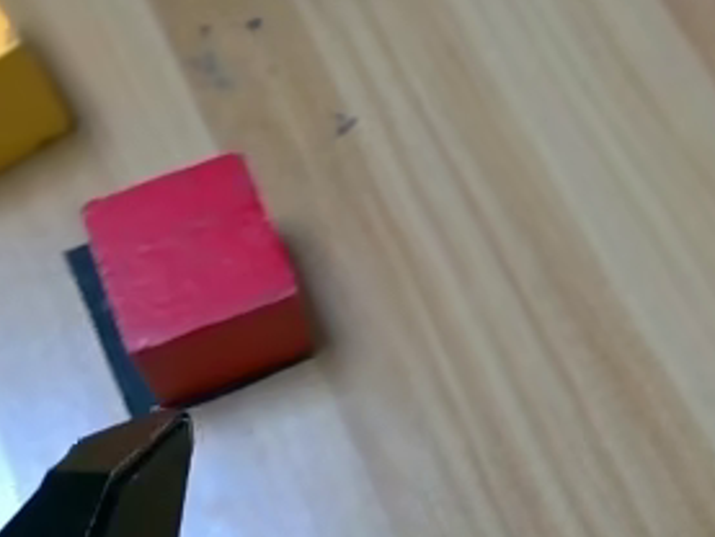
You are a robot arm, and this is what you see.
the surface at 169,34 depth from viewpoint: 12.0 inches
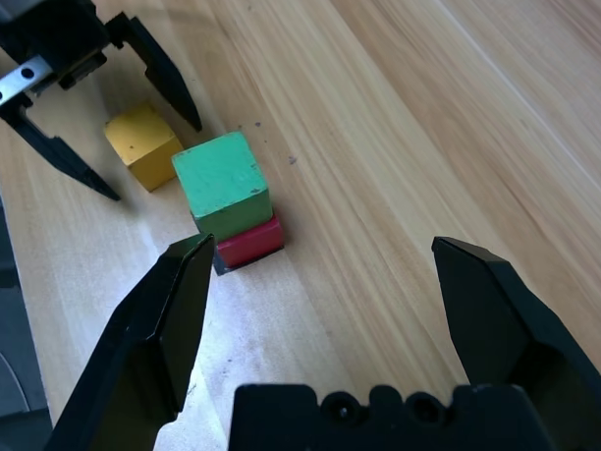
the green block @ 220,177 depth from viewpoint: 7.9 inches
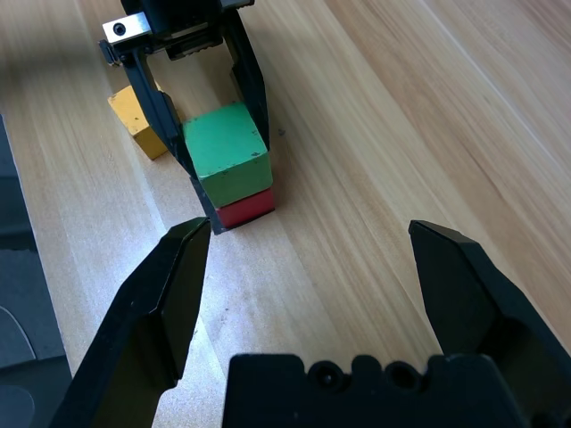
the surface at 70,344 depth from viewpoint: 9.2 inches
